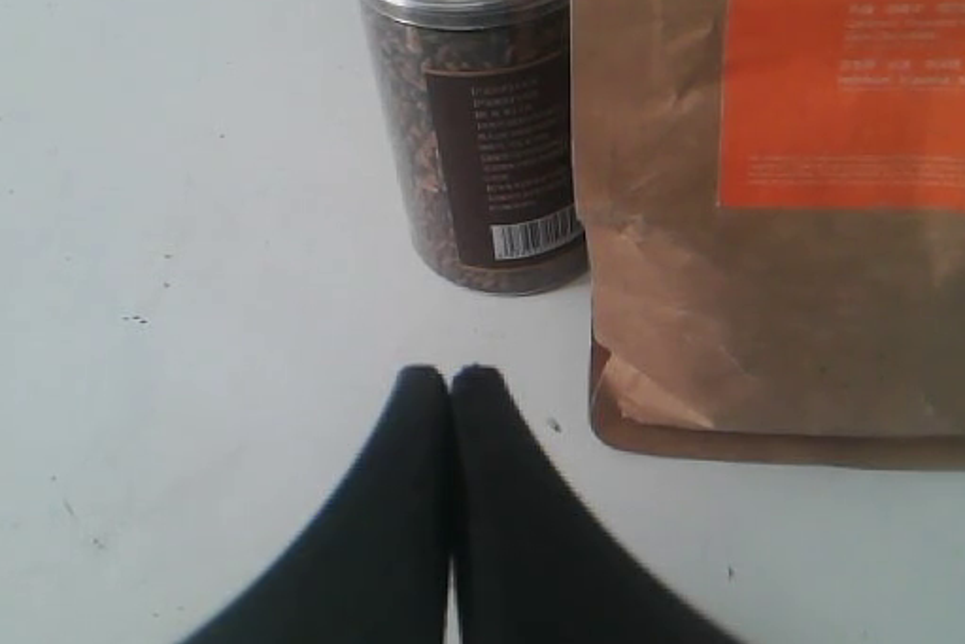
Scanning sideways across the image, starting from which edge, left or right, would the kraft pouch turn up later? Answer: Left
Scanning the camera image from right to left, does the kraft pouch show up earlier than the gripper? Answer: Yes
